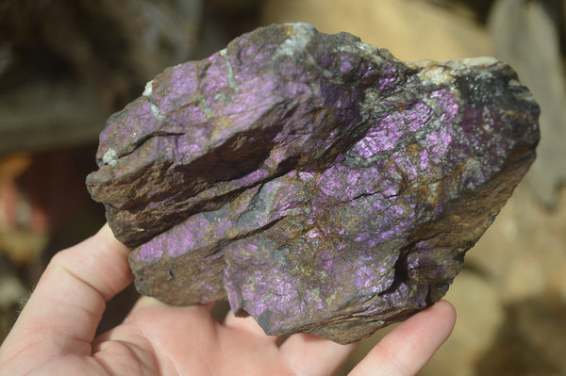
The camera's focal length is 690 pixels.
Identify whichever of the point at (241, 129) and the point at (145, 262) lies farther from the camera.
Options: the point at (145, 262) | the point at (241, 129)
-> the point at (145, 262)
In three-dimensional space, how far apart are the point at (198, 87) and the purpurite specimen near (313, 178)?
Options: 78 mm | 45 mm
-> 45 mm
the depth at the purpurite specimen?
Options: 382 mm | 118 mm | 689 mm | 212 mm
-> 212 mm
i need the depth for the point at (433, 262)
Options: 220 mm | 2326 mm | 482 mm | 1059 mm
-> 220 mm
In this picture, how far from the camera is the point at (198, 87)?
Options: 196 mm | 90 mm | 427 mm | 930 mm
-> 196 mm
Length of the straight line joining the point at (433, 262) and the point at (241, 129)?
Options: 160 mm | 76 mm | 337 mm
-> 76 mm
